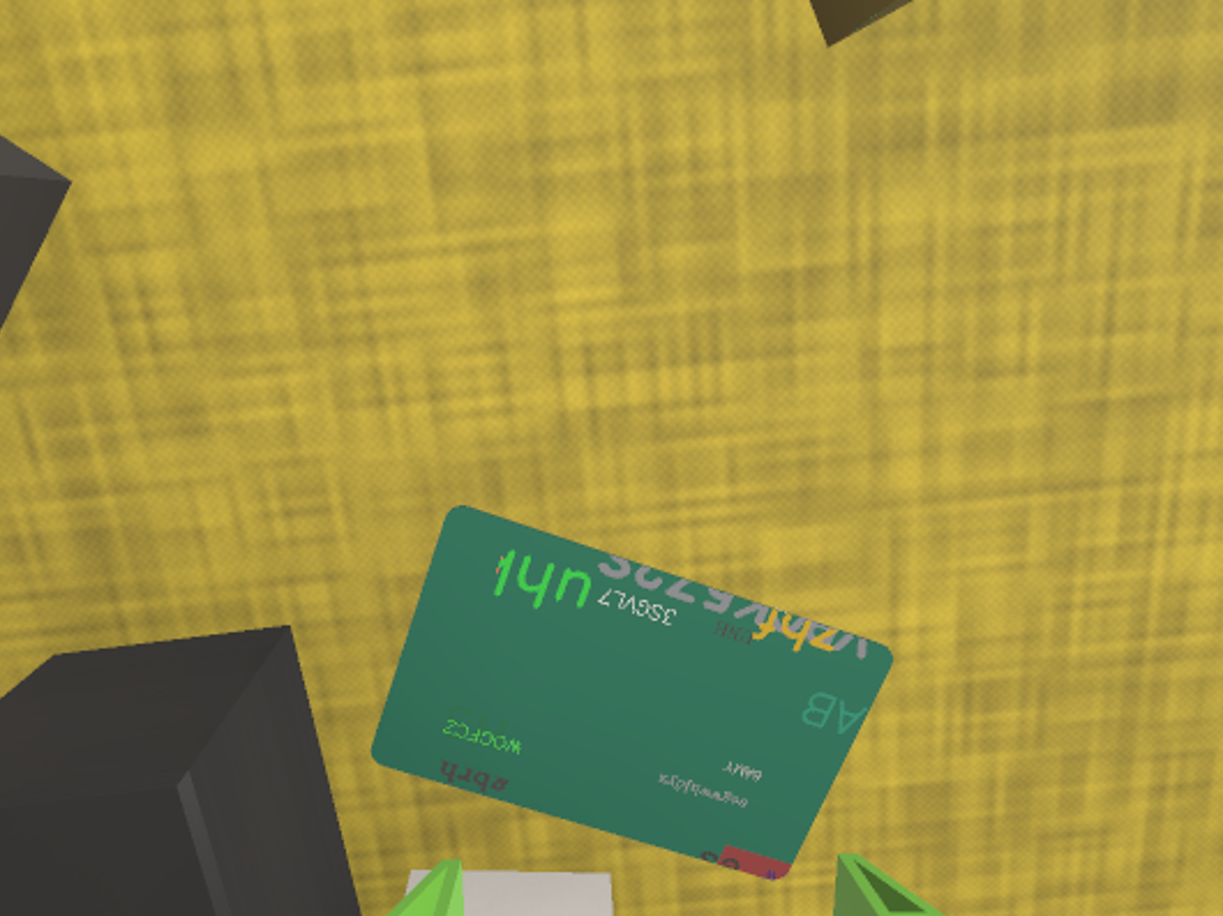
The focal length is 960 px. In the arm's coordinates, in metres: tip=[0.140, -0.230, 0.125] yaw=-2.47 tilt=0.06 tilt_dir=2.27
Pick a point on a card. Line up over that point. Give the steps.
Card: pixel (624, 695)
Spot straight below the gripper: (627, 715)
Gap right in the picture ~ 0.000 m
Gap up in the picture ~ 0.004 m
Picture right, in the arm's axes = (cos(yaw), sin(yaw)) = (cos(-2.47), sin(-2.47)) = (-0.783, -0.622)
Picture up, in the arm's axes = (-sin(yaw), cos(yaw)) = (0.622, -0.783)
Move = gap right * picture right + gap up * picture up = 0.000 * (-0.783, -0.622) + 0.004 * (0.622, -0.783) = (0.002, -0.003) m
Target = tip + move = (0.140, -0.230) + (0.002, -0.003) = (0.142, -0.233) m
Distance to move = sqrt(0.002**2 + (-0.003)**2) = 0.004 m
Lined up to begin with (within 0.02 m)? 0.004 < 0.02, so yes
